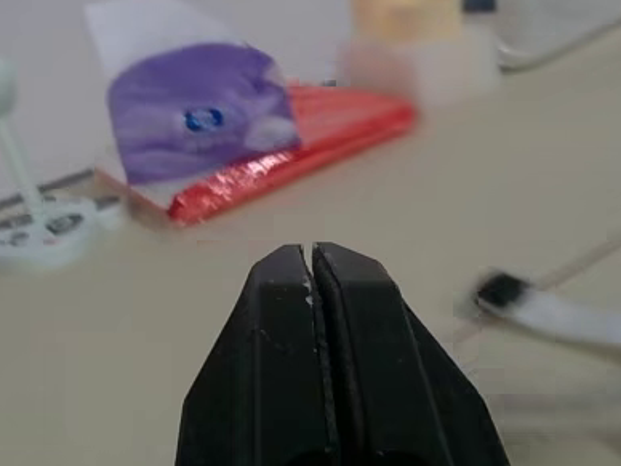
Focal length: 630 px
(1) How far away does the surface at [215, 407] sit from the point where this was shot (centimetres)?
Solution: Maybe 6.5 cm.
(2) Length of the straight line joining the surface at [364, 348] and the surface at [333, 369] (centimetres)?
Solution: Just about 0.4 cm.
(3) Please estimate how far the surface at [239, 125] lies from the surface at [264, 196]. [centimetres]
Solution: They're about 5.5 cm apart.
